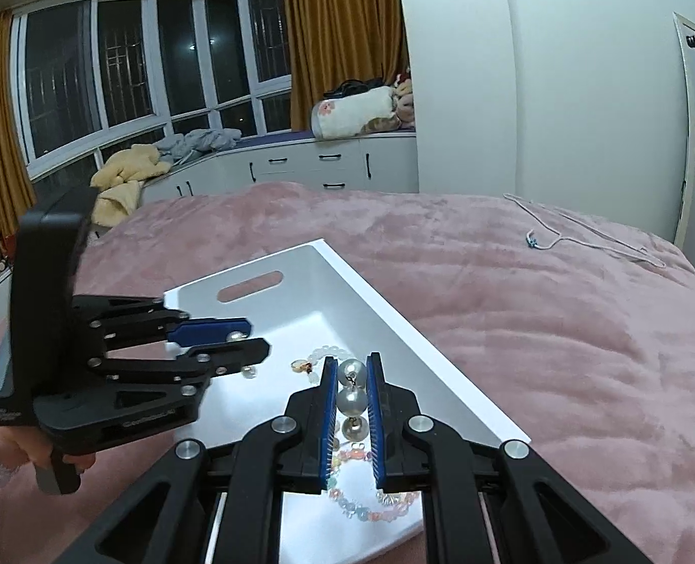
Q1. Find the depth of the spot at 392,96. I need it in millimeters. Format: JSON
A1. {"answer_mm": 1336}

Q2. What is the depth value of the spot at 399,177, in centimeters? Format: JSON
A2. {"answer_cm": 149.9}

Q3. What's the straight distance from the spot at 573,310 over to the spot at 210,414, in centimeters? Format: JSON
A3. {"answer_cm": 41.3}

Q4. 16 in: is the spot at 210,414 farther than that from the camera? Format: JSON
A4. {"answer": false}

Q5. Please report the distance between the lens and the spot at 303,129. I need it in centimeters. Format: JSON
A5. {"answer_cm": 206.4}

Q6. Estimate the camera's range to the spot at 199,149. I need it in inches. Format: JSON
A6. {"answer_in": 71.5}

